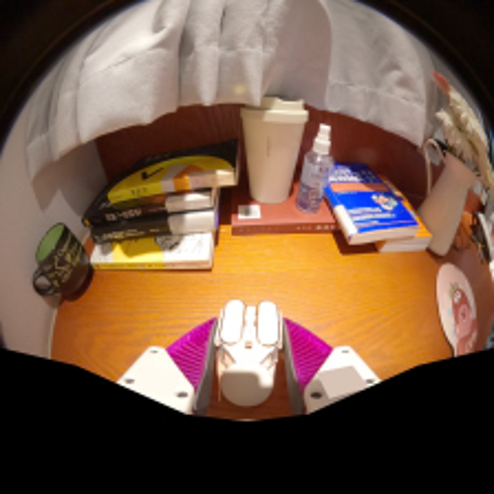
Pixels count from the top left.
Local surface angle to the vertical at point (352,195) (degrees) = 83 degrees
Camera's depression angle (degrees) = 48 degrees
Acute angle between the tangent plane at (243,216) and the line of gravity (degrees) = 85 degrees
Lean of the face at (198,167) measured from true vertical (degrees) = 87 degrees
